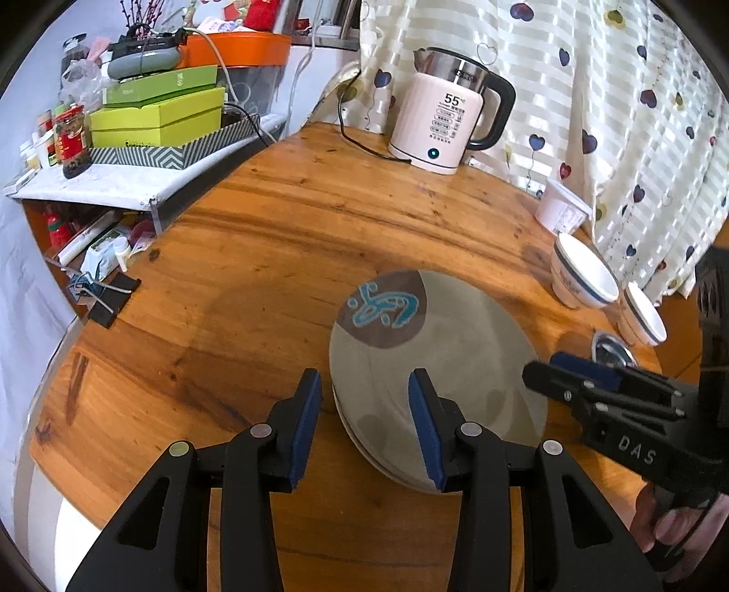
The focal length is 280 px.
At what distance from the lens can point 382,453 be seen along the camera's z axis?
11.2 cm

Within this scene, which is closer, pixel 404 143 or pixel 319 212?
pixel 319 212

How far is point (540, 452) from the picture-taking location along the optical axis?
0.060 meters

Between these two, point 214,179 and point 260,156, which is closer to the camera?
point 260,156

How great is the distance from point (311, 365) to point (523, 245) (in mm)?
355

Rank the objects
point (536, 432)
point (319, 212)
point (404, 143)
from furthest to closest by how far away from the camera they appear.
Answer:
point (404, 143), point (319, 212), point (536, 432)

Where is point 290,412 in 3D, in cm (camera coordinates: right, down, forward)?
(-2.4, 3.6, 8.7)

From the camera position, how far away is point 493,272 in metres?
0.289

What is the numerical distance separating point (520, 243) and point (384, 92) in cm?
43.9

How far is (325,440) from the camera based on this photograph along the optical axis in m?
0.142

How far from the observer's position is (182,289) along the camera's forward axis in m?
0.182

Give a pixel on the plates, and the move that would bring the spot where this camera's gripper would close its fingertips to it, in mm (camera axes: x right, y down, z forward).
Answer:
(438, 364), offset (44, 0, 24)

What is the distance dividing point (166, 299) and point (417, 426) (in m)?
0.190

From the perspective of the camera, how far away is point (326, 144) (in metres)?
0.440

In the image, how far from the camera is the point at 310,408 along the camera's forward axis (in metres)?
0.094

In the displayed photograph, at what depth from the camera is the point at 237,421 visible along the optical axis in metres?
0.137

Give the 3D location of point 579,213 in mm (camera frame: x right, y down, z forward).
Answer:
(402, -171, 383)

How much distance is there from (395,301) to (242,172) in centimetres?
28.5
